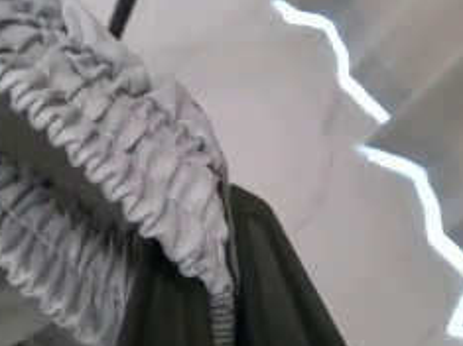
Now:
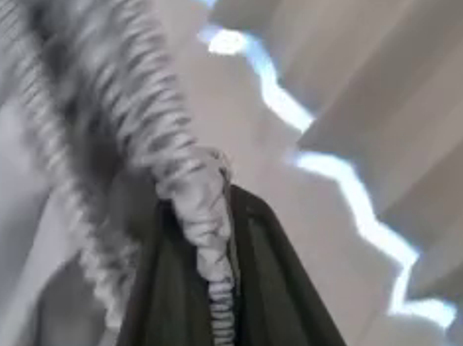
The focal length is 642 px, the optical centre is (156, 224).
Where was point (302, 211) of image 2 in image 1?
[367, 210]
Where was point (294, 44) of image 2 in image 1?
[375, 31]
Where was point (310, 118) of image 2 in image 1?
[386, 113]
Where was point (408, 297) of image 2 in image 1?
out of view
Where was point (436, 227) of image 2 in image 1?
out of view
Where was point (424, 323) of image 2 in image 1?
out of view
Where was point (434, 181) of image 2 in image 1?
out of view
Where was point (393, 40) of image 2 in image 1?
out of view
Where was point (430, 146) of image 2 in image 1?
out of view
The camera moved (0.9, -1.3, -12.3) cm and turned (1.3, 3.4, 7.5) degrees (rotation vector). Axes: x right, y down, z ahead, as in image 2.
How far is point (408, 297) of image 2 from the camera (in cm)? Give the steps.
Match in image 1: out of view, so can't triangulate
Depth by eye ≈ 141.0 cm
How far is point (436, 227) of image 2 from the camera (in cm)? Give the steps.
Match in image 1: out of view, so can't triangulate
Depth by eye ≈ 138.5 cm
